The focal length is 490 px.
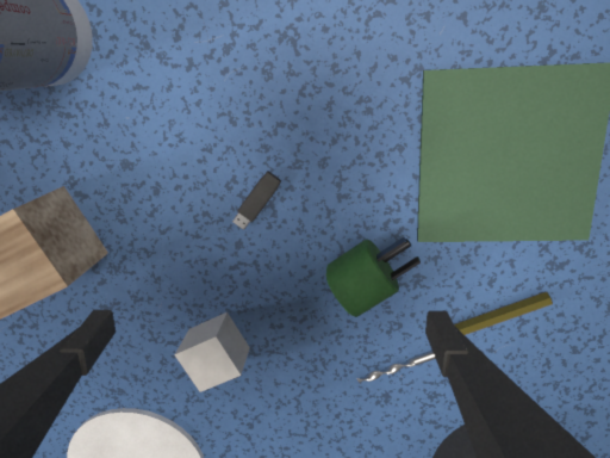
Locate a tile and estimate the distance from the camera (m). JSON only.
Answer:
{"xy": [511, 152], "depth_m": 0.242}

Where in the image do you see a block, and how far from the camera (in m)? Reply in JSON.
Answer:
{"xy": [213, 352], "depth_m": 0.266}

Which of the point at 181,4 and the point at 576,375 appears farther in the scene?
the point at 576,375

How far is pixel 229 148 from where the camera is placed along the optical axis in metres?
0.256

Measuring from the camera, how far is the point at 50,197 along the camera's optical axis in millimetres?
256

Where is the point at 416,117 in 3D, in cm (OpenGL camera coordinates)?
(5.6, 5.6, -24.4)

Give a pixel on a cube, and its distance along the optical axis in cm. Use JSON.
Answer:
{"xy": [43, 249], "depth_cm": 23.5}

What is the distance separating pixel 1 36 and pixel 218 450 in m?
0.267

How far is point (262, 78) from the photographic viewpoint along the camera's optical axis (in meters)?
0.243

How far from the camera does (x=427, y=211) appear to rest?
0.836ft

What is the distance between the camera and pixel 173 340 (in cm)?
29.8

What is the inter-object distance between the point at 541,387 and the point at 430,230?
123 millimetres

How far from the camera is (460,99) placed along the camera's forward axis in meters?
0.235

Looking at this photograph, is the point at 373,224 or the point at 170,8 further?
the point at 373,224

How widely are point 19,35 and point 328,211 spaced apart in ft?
0.519

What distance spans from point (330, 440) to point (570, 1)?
0.277 meters

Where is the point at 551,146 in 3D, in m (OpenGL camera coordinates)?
(0.121, 0.041, -0.239)

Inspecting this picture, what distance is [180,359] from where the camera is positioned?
270mm

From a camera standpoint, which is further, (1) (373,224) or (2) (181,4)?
(1) (373,224)

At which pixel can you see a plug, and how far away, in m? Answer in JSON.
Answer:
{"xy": [367, 276], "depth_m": 0.238}

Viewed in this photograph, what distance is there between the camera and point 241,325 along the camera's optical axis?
291 mm
